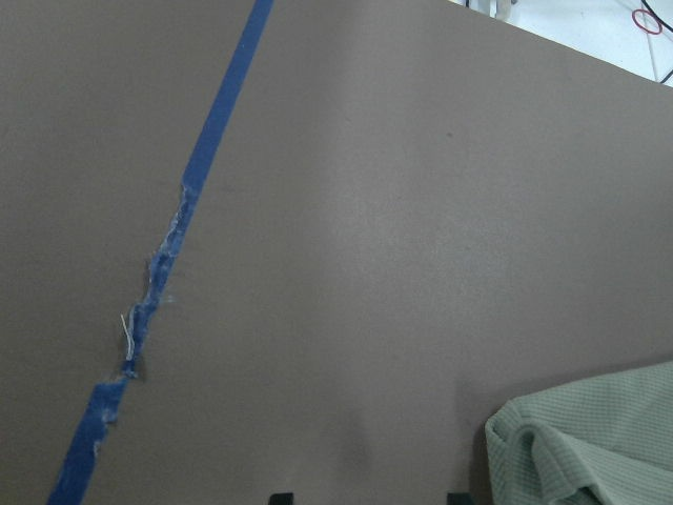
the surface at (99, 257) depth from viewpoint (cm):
19.4
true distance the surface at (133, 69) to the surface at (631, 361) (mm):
284
